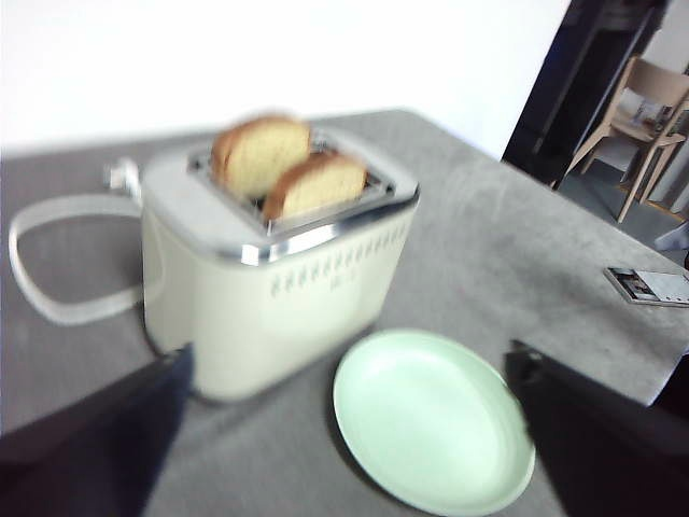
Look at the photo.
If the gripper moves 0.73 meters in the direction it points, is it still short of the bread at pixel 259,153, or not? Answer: no
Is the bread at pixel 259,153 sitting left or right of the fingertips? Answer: left
